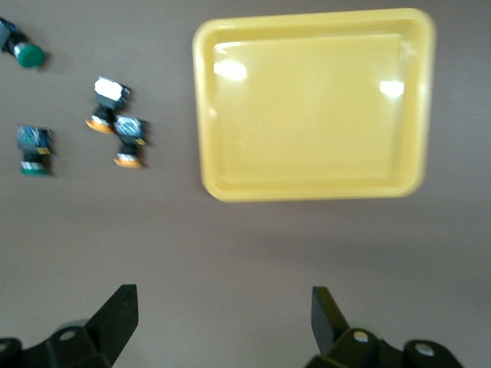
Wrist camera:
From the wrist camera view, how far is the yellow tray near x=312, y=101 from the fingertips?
36.6 centimeters, roughly.
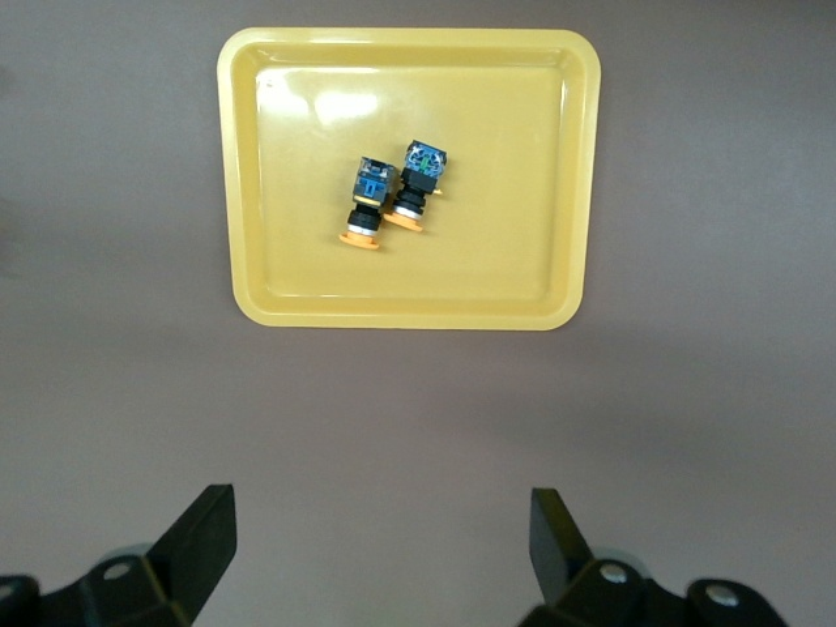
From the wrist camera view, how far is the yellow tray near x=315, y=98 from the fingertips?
41.2 centimeters, roughly.
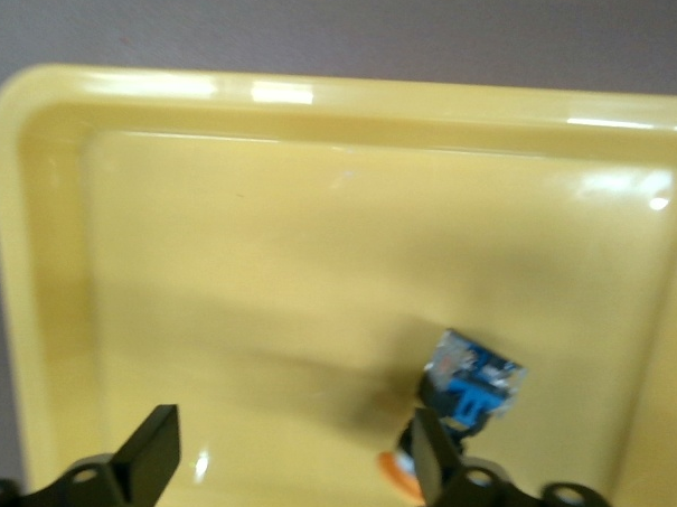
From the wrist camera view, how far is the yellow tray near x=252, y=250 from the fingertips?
8.7 centimeters, roughly.
